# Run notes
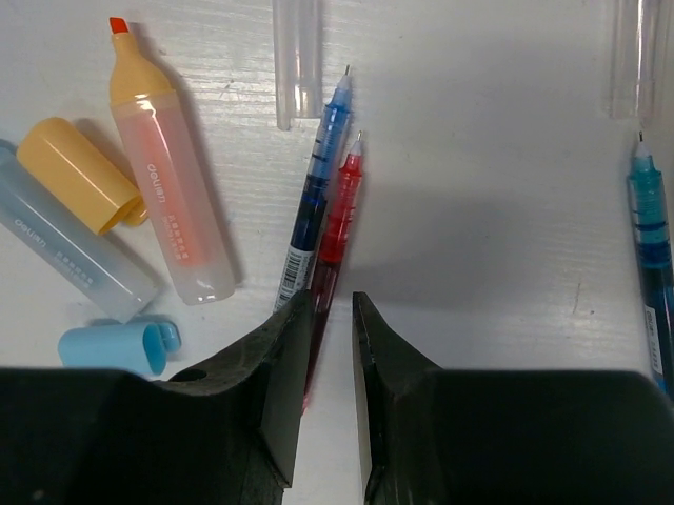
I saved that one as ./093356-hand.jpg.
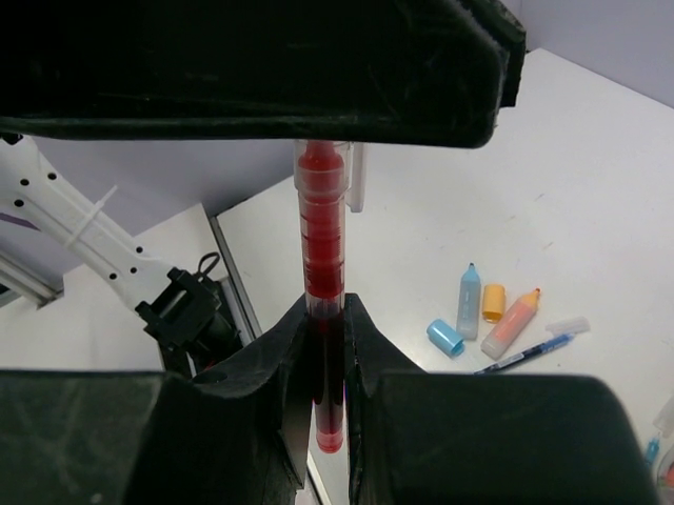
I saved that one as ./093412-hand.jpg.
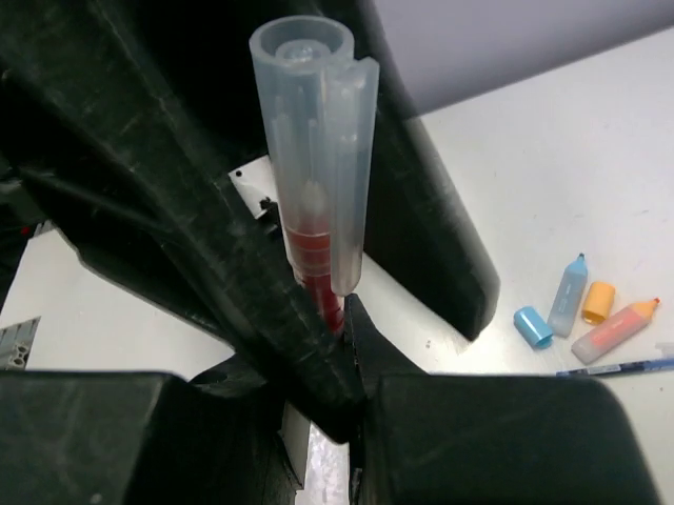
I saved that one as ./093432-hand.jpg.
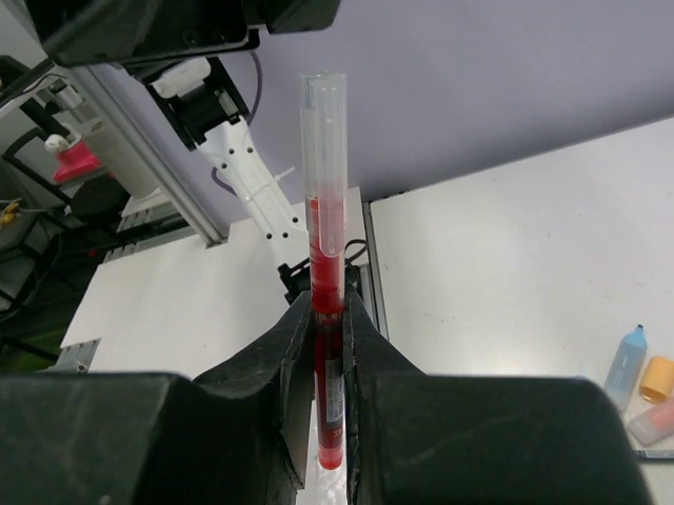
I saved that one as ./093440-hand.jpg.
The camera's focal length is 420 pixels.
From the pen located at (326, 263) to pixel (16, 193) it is 108 inches.
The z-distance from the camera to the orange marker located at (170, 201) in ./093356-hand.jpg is 6 inches.
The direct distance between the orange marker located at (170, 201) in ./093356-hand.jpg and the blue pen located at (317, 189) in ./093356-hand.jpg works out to 2 inches.
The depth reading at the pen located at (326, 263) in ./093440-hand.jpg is 4 inches.
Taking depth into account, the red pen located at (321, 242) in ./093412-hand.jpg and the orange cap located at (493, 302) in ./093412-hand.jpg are 17 inches apart.
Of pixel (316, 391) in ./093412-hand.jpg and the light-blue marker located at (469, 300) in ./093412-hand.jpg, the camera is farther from the light-blue marker located at (469, 300) in ./093412-hand.jpg.
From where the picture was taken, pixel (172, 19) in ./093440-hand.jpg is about 5 inches away.
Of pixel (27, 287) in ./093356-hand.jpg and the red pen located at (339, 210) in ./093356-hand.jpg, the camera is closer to the red pen located at (339, 210) in ./093356-hand.jpg.
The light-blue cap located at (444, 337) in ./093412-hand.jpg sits 19 inches from the camera.
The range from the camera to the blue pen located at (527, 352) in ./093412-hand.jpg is 18 inches.
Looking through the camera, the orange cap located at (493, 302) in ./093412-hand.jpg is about 19 inches away.
